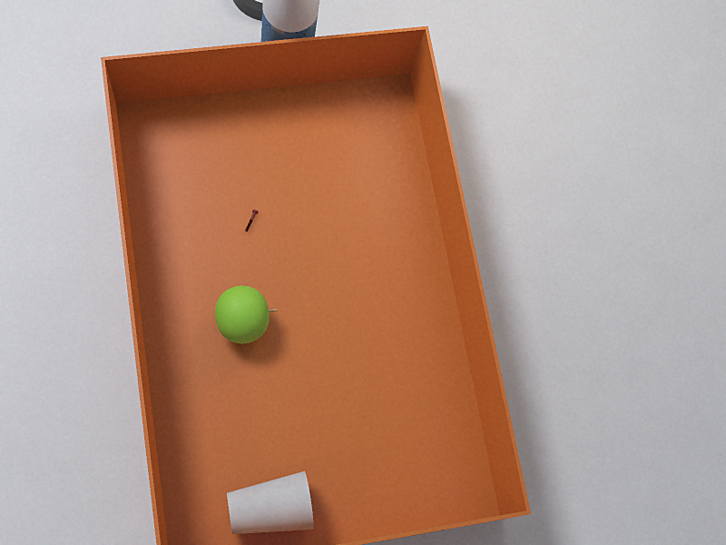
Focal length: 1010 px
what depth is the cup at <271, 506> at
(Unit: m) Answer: 1.12 m
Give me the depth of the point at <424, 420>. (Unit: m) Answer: 1.23 m
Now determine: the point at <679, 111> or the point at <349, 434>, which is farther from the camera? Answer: The point at <679, 111>
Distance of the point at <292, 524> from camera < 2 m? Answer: Yes
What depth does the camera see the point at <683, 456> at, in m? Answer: 1.26 m
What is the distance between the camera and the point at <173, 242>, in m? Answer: 1.26 m
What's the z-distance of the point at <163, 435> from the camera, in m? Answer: 1.19 m
